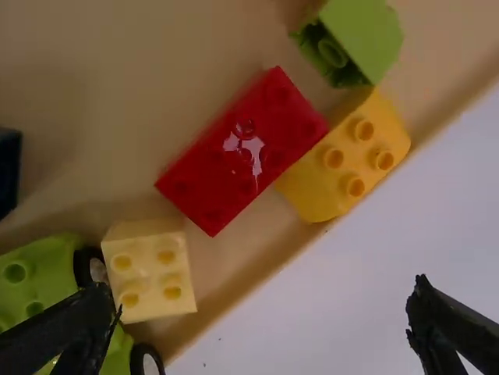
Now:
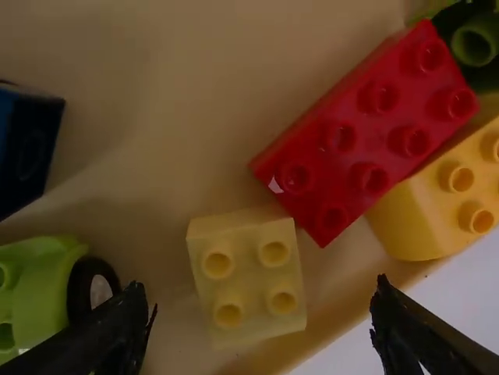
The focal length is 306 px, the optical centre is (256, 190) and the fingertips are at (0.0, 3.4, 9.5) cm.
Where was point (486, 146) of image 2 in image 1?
[350, 130]
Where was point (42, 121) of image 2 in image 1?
[4, 156]
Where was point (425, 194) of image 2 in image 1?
[314, 168]
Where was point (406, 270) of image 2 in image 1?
[313, 229]
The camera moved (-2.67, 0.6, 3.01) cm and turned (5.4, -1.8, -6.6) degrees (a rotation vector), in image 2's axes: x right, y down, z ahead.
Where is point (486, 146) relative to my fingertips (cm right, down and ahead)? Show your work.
Same point in image 1: (350, 130)
Lens distortion: small
With the camera's turn undone = (350, 130) rotated by (-5.4, 1.8, 6.6) degrees = (364, 171)
Disparity in x = 364 - 486 = -122 px
Pixels from centre = 364 - 256 = 108 px
Depth = (focal length * move right - pixels from centre * move ahead) / disparity = (306 * (-2.67) - 108 * 3.01) / (-122) = (-817.02 - 325.08) / (-122) = -1142.1 / (-122) = 9.4 cm
Right of the camera ~ 7.2 cm
Down from the camera ~ -1.4 cm
Offset = (right, down, depth) - fingertips = (7.2, -1.4, 9.4) - (0.0, 3.4, 9.5) = (7.2, -4.8, -0.1) cm
Would closing now pinch that exact spot? no
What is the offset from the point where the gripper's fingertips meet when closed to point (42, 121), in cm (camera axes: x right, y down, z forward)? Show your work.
Same point in image 1: (4, 156)
Lens distortion: small
With the camera's turn undone = (4, 156) rotated by (-5.4, 1.8, 6.6) degrees = (26, 158)
Disparity in y = 158 - 121 = 37 px
Pixels from centre = 158 - 190 = -32 px
Depth = (focal length * move down - pixels from centre * move ahead) / disparity = (306 * 0.6 - (-32) * 3.01) / 37 = (183.6 - (-96.32)) / 37 = 279.92 / 37 = 7.6 cm
Right of the camera = (x - centre x) * depth / focal length = (42 - 256) * 7.6 / 306 = -5.3 cm
Down from the camera = (y - centre y) * depth / focal length = (121 - 190) * 7.6 / 306 = -1.7 cm
Offset = (right, down, depth) - fingertips = (-5.3, -1.7, 7.6) - (0.0, 3.4, 9.5) = (-5.3, -5.1, -1.9) cm
Would closing now pinch that exact spot? no
